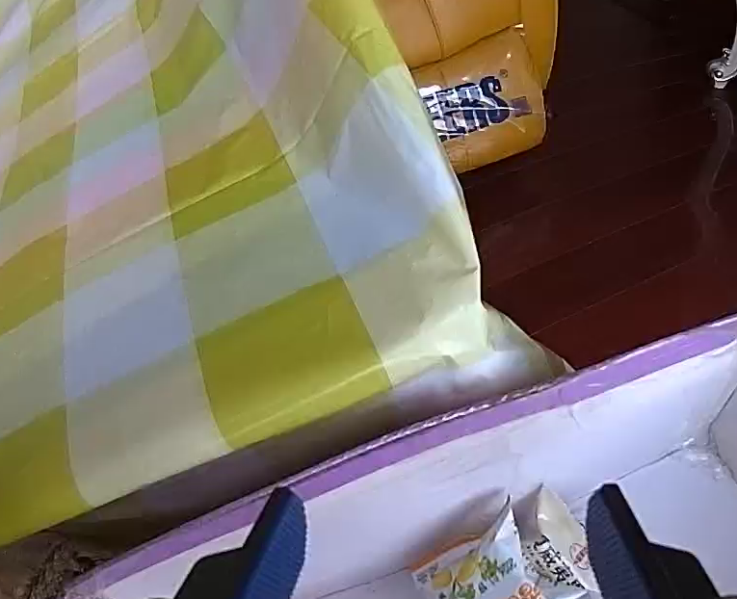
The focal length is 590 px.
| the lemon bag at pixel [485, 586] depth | 213 millimeters |
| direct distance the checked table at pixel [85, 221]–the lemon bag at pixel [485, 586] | 245 millimeters |
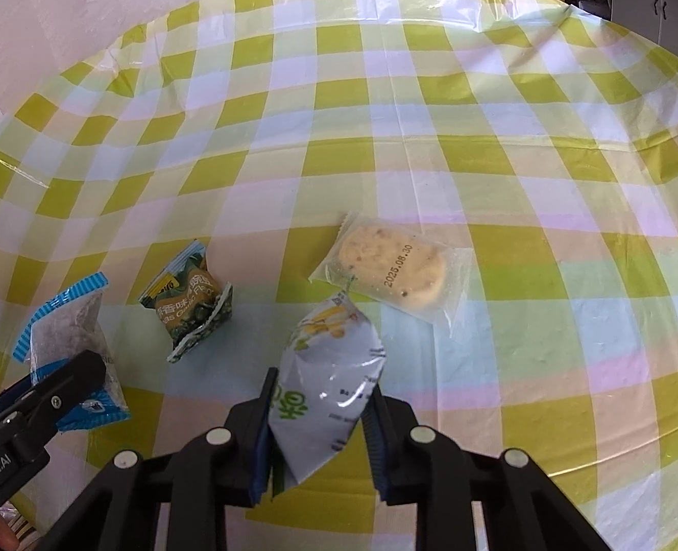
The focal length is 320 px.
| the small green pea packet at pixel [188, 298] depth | 150 millimeters |
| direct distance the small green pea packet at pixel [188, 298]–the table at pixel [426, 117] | 252 millimeters |
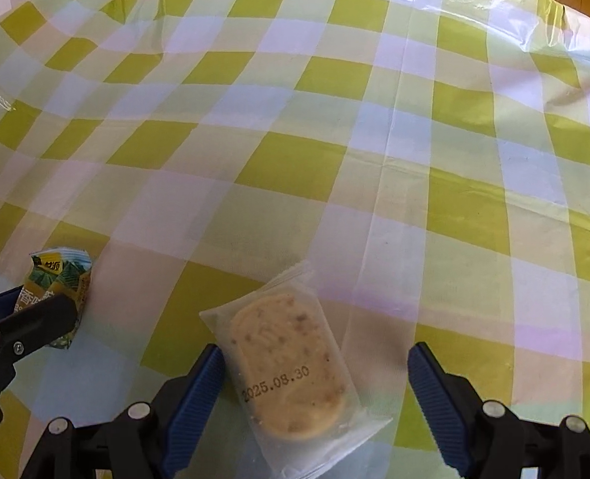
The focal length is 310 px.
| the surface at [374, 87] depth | 228 millimeters |
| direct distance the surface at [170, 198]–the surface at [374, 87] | 180 millimeters |
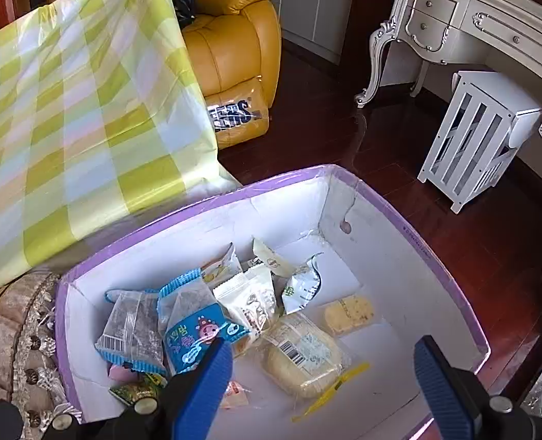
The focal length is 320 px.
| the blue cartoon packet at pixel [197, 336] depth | 240 millimeters |
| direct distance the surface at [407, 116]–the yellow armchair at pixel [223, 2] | 1074 millimeters |
